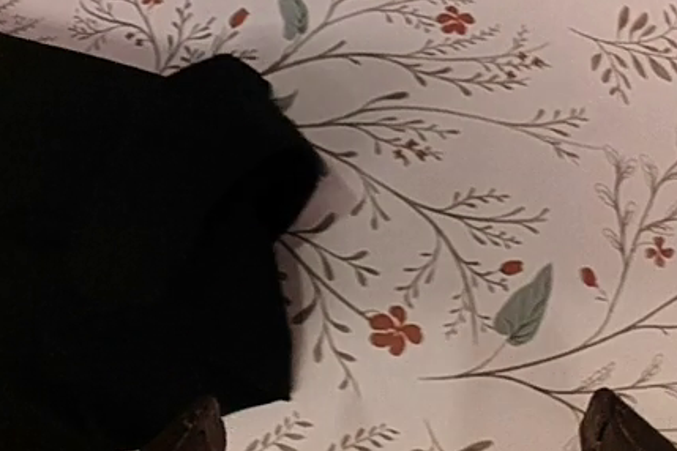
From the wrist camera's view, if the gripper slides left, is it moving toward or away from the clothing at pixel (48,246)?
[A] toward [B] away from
A
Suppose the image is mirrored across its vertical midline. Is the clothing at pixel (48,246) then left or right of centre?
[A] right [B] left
A
